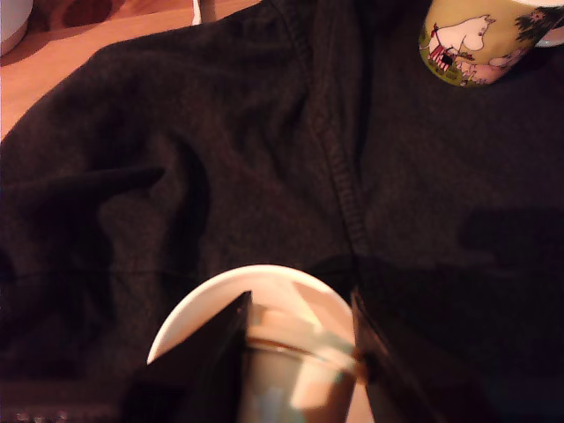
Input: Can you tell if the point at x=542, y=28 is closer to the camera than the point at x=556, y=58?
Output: Yes
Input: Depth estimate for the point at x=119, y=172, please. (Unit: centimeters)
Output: 24.1 centimetres
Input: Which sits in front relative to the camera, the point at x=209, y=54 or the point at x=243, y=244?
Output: The point at x=243, y=244
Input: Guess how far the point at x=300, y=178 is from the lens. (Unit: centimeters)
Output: 25.4 centimetres
